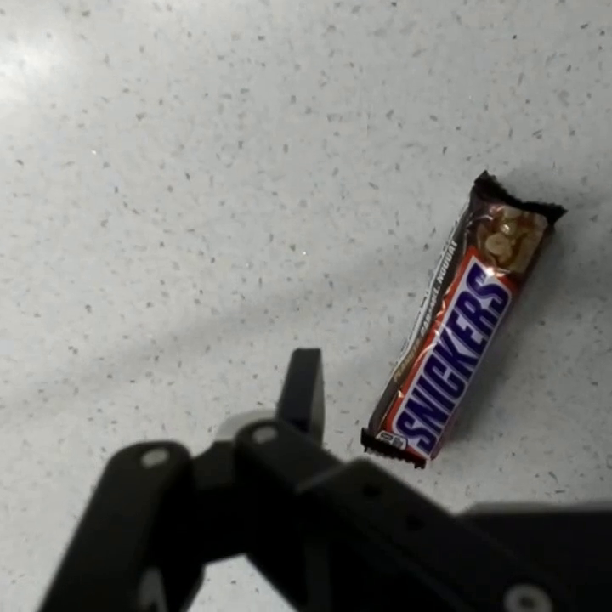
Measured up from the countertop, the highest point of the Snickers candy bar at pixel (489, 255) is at 23 mm.
